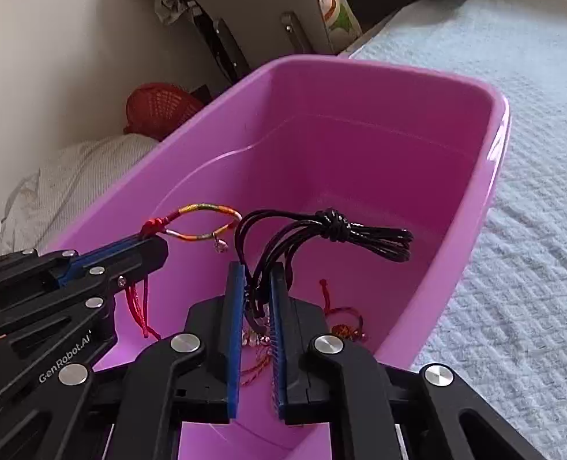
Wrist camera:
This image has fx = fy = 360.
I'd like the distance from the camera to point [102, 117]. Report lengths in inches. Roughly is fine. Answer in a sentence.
The range from the camera to point [102, 117] is 43 inches.
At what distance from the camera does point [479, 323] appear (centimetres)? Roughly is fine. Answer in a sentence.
The distance between the lens and point [479, 323] is 30 centimetres.
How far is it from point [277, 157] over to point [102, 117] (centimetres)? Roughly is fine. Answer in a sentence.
A straight line from point [277, 157] to point [102, 117] would be 100 centimetres long.
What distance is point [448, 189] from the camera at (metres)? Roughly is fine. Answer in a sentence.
The camera sees point [448, 189] at a depth of 0.32 metres.
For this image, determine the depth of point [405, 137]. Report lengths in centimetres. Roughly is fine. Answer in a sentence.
Relative to the camera, point [405, 137] sits at a depth of 31 centimetres.
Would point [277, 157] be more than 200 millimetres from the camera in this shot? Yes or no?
Yes
